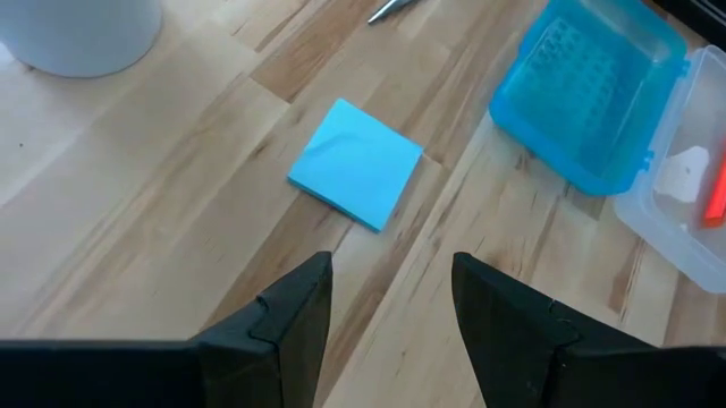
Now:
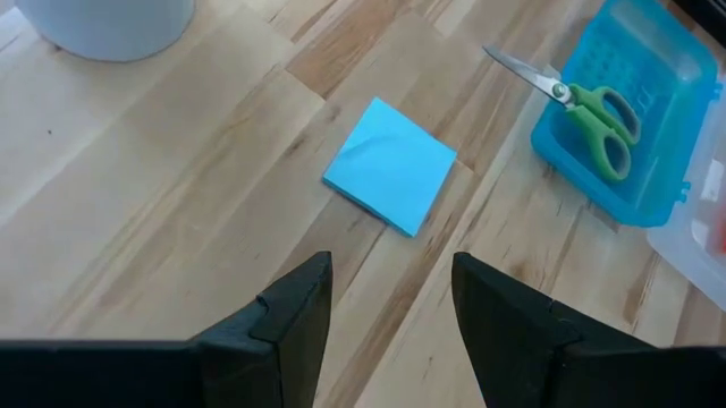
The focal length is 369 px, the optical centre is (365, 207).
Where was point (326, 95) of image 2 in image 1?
[290, 99]
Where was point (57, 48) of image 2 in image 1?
[30, 68]
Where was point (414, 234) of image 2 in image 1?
[382, 228]
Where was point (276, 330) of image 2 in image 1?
on the gripper
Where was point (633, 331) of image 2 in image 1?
[621, 321]
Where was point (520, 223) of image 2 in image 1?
[493, 215]
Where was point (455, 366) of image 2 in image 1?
[430, 361]
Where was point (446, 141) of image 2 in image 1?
[412, 137]
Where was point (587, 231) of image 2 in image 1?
[565, 220]
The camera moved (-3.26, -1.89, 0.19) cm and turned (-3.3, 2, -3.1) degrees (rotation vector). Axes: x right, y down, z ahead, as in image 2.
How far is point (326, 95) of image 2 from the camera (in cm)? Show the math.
Match in image 1: (290, 99)
Lens distortion: small
With the camera's turn undone = (290, 99) rotated by (3.3, -2, 3.1) degrees = (282, 70)
Disparity in x = 282 - 326 = -44 px
Pixels from centre = 282 - 365 = -83 px
Depth = (focal length * move right - pixels from centre * move ahead) / disparity = (369 * (-3.26) - (-83) * 0.19) / (-44) = (-1202.94 - (-15.77)) / (-44) = -1187.17 / (-44) = 27.0 cm
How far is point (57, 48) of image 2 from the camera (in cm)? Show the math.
Match in image 1: (30, 68)
Lens distortion: small
With the camera's turn undone = (30, 68) rotated by (3.3, -2, 3.1) degrees = (6, 18)
Disparity in x = 6 - 57 = -51 px
Pixels from centre = 6 - 365 = -359 px
Depth = (focal length * move right - pixels from centre * move ahead) / disparity = (369 * (-3.26) - (-359) * 0.19) / (-51) = (-1202.94 - (-68.21)) / (-51) = -1134.73 / (-51) = 22.2 cm
